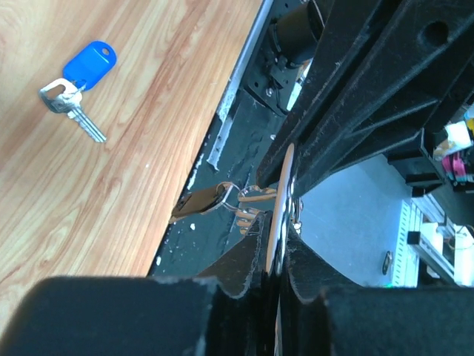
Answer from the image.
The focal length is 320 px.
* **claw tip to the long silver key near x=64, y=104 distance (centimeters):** 18.9
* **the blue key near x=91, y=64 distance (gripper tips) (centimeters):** 20.3
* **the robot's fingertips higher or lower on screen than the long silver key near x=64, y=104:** lower
